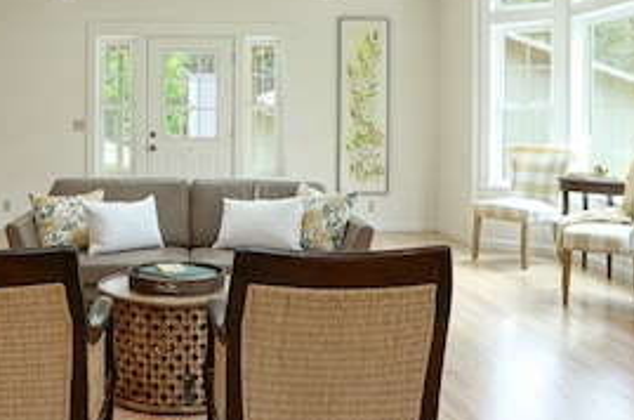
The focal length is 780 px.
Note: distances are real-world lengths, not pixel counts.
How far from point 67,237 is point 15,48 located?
414 centimetres

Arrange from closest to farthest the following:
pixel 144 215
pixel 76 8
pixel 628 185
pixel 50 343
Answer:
pixel 50 343 → pixel 144 215 → pixel 628 185 → pixel 76 8

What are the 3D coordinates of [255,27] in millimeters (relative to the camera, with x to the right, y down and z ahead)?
(-630, -1874, 7859)

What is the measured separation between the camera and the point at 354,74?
8057mm

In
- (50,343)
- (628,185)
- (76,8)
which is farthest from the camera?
(76,8)

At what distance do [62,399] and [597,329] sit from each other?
3713 mm

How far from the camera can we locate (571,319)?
514cm

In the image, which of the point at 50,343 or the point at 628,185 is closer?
the point at 50,343

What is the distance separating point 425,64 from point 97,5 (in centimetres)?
342

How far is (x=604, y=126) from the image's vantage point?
681cm

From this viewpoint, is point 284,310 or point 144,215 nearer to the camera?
point 284,310

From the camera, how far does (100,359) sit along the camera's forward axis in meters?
2.39

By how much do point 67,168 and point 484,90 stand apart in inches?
163

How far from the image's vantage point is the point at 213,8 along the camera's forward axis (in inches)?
307

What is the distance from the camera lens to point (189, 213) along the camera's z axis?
186 inches

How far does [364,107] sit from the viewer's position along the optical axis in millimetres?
8117

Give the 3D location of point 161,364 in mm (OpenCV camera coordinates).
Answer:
(-660, 638, 3323)

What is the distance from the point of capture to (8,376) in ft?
6.27

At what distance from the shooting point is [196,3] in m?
7.76

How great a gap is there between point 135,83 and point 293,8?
1800 millimetres

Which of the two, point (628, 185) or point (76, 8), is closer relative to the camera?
point (628, 185)

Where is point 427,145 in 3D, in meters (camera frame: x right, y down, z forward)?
(1.10, -0.69, 8.29)

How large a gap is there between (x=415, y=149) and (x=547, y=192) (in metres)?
1.69
